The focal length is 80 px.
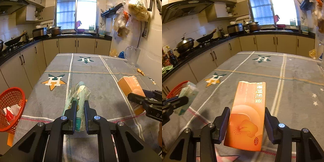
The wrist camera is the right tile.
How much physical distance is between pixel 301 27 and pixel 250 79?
1780mm

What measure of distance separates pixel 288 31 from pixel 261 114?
5.199 feet

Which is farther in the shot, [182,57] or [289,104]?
[182,57]

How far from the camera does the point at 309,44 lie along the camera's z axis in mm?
948

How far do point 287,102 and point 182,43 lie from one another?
1276 mm

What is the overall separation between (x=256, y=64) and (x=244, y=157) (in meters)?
0.377

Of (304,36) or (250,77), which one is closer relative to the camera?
(250,77)

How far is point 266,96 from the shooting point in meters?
0.229

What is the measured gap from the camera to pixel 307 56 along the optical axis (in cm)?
107.0

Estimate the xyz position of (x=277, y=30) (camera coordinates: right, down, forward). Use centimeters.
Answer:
(62.4, -92.8, 123.3)

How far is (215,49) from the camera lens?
1.132 metres

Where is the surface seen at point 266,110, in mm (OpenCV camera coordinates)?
(31, 38, 102)

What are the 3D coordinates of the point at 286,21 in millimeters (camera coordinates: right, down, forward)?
(931, -1347, 1311)

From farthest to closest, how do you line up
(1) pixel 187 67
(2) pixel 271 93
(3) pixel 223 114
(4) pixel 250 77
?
(1) pixel 187 67
(4) pixel 250 77
(2) pixel 271 93
(3) pixel 223 114

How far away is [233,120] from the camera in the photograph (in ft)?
0.323

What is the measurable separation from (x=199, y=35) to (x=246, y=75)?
1.578 metres

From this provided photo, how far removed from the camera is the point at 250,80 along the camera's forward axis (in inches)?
11.99

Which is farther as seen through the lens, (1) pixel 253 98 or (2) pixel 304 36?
(2) pixel 304 36

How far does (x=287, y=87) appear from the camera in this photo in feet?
0.787

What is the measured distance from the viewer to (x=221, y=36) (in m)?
1.659

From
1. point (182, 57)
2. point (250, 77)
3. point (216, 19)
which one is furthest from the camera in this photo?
point (216, 19)

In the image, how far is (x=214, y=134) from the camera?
64 mm

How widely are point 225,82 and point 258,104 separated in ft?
0.781
